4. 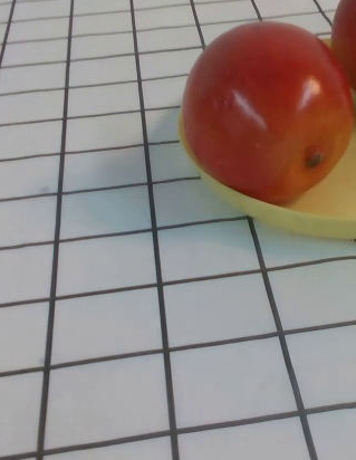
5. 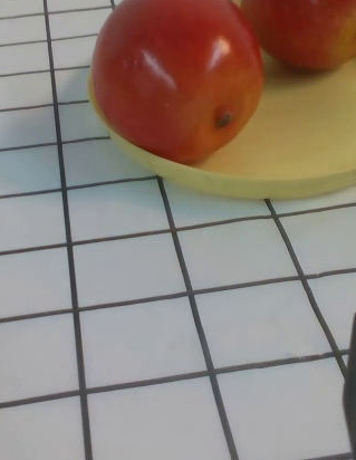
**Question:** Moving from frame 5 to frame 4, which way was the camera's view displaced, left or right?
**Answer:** Left

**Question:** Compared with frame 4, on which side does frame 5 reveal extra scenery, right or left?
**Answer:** Right

